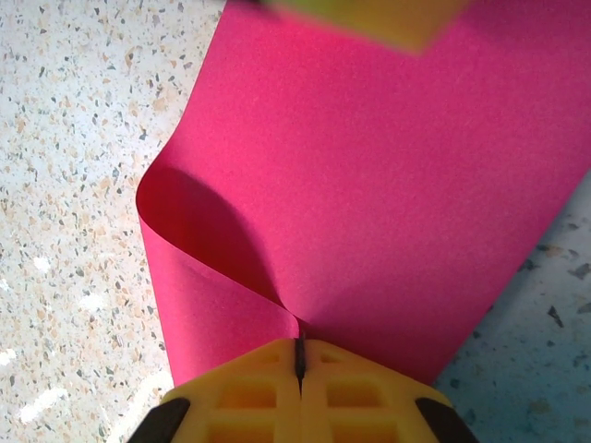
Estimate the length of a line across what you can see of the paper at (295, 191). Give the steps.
True size ~ 10.7 cm
Opposite edges: (137, 193), (571, 190)
Size in pixels = sqrt((571 - 137)**2 + (193 - 190)**2) = 434 px
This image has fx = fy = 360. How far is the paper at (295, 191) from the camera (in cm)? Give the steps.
Distance = focal length * true size / size in pixels = 360 * 10.7 / 434 = 8.9 cm
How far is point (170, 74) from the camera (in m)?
0.109
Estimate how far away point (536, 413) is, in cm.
7.3
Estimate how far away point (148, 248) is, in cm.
10.9
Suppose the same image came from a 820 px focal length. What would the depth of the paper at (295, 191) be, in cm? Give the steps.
Distance = focal length * true size / size in pixels = 820 * 10.7 / 434 = 20.2 cm
